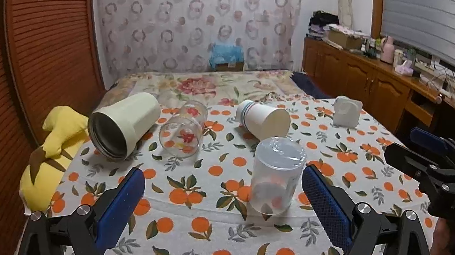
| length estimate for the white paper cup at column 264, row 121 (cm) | 10 |
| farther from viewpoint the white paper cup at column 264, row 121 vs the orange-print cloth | white paper cup |
